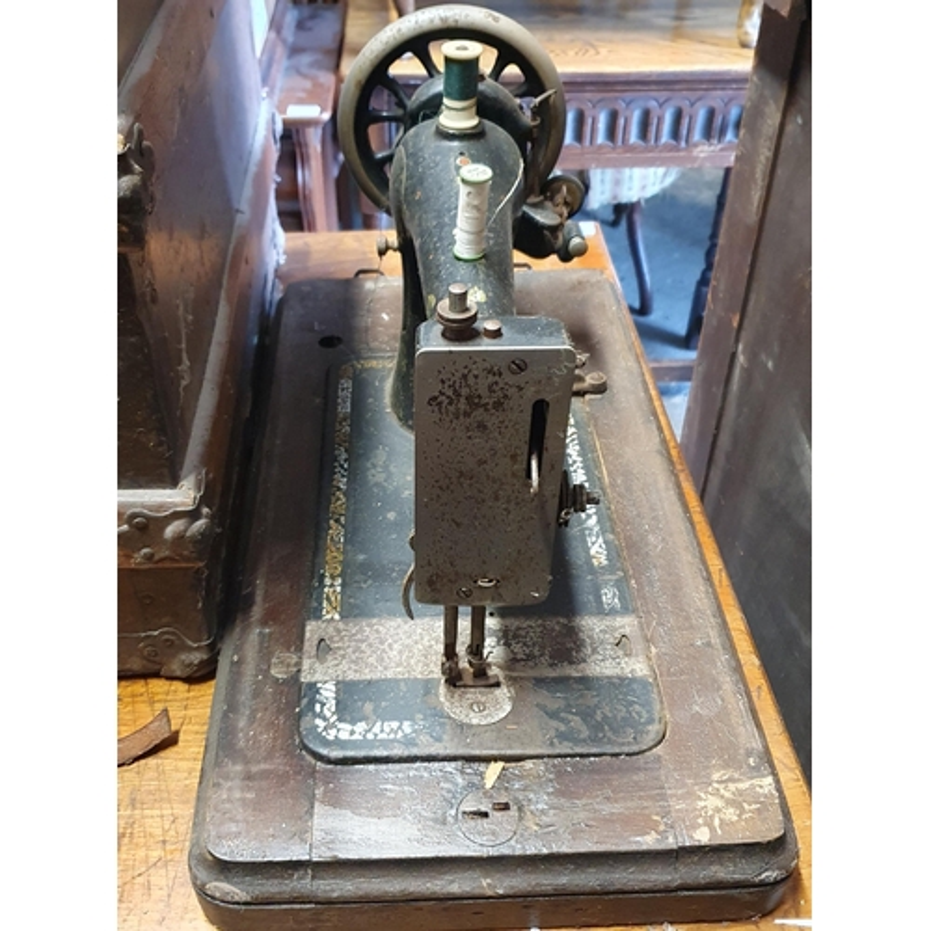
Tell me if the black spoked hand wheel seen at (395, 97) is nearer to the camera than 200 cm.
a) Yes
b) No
a) Yes
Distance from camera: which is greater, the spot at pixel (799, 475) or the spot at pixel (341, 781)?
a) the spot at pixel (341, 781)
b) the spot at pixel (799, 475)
b) the spot at pixel (799, 475)
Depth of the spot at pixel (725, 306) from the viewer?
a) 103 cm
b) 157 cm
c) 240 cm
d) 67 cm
a) 103 cm
